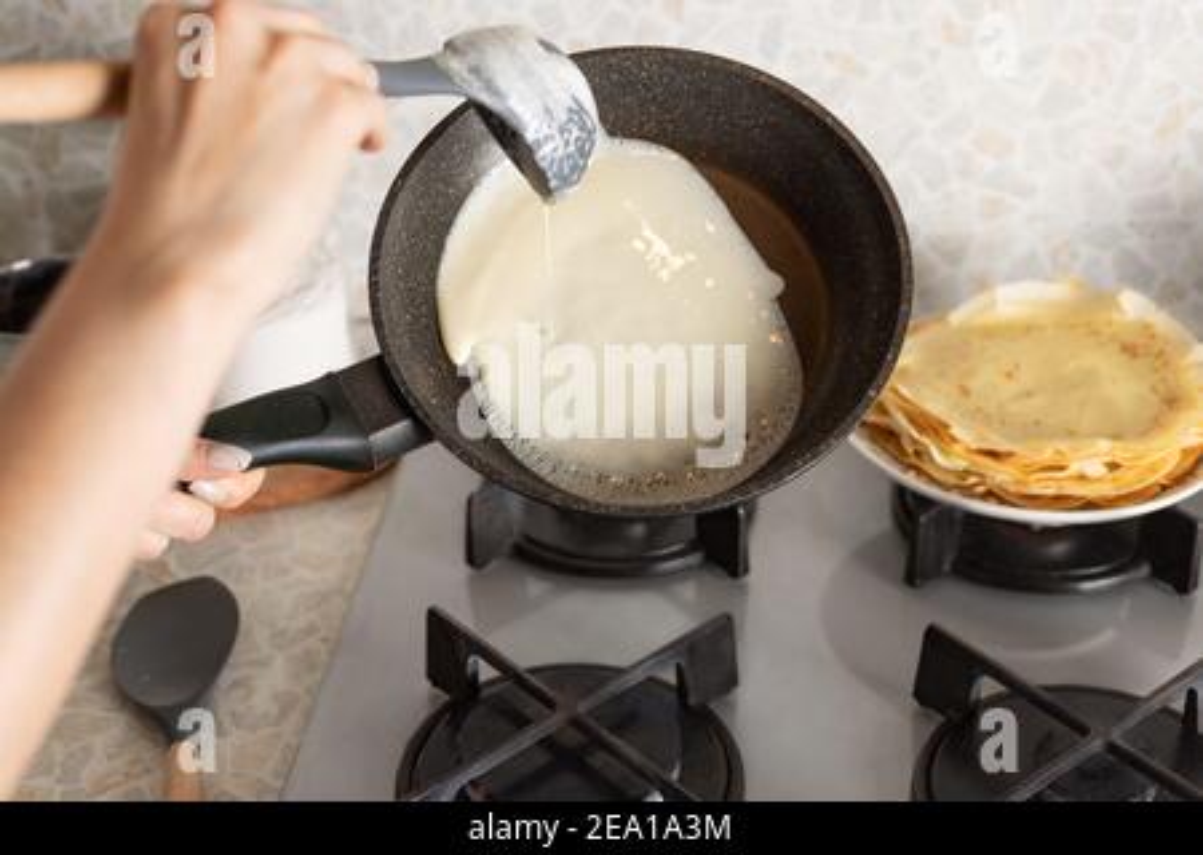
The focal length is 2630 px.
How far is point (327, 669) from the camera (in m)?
1.315
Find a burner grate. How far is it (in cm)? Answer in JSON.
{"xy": [568, 712], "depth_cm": 123.4}
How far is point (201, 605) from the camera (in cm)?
134.2
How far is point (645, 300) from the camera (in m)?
1.256
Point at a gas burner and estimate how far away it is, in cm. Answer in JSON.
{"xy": [576, 725], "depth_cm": 123.3}
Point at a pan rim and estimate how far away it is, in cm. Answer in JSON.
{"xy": [744, 484], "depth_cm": 120.7}
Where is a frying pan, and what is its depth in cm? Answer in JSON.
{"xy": [701, 134], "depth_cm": 129.3}
